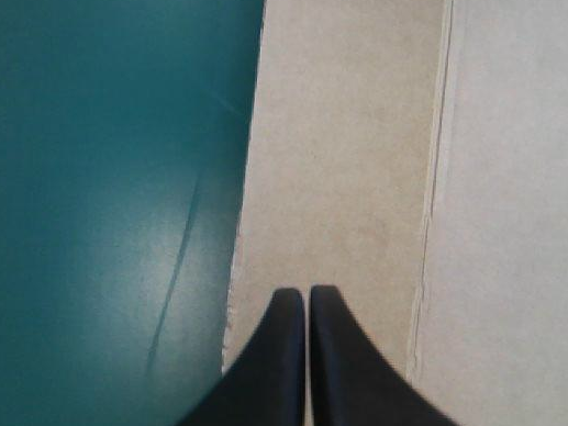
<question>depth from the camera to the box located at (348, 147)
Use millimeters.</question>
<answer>261</answer>
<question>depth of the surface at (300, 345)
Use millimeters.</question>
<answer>93</answer>
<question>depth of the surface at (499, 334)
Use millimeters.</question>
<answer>260</answer>
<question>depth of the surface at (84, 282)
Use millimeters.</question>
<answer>294</answer>
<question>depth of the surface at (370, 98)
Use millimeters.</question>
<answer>265</answer>
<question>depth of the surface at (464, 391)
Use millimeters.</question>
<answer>263</answer>
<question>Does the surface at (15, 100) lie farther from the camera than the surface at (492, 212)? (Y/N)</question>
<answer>Y.</answer>
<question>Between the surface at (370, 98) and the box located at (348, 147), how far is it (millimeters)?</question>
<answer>28</answer>
